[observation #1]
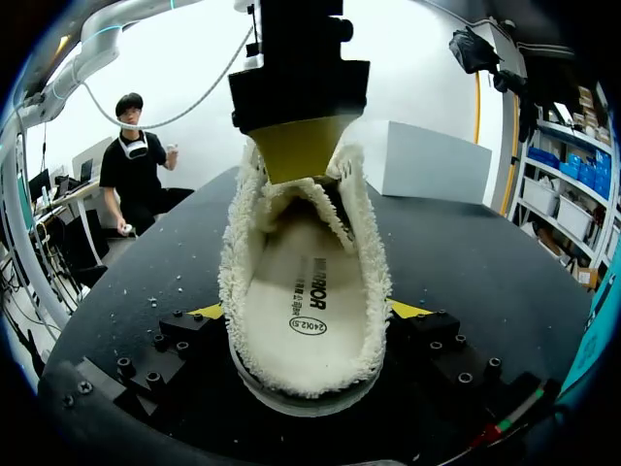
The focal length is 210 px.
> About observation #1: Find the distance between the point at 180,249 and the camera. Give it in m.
~0.184 m
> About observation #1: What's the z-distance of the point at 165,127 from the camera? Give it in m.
~1.156 m
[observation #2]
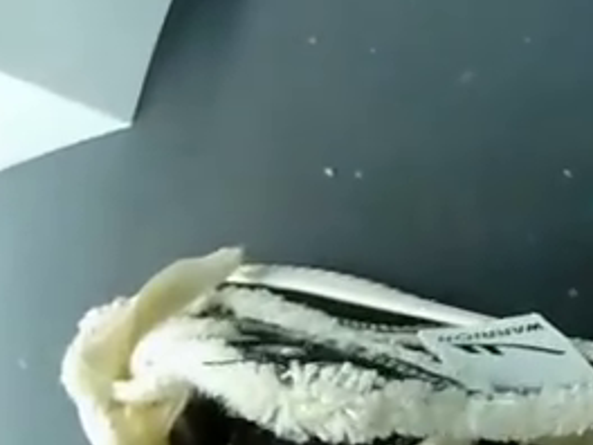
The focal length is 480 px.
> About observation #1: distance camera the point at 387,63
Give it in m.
~1.033 m
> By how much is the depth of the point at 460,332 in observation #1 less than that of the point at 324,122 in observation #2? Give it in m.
0.103 m
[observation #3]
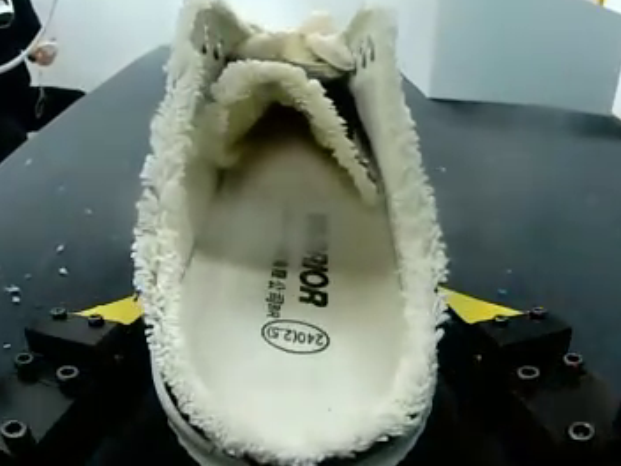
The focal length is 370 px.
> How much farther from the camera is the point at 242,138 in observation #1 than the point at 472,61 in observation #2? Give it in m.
1.106 m
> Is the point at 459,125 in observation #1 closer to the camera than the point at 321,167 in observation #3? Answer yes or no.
no
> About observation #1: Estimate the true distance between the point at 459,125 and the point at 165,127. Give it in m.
~2.409 m
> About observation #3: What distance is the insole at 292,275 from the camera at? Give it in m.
~0.113 m
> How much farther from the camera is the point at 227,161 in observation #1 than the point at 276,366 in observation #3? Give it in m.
1.266 m
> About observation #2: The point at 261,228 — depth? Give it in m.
~0.209 m
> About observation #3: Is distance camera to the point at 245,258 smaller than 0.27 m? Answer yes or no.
yes
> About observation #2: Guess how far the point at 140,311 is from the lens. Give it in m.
~0.127 m
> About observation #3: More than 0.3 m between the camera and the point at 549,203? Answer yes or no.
no
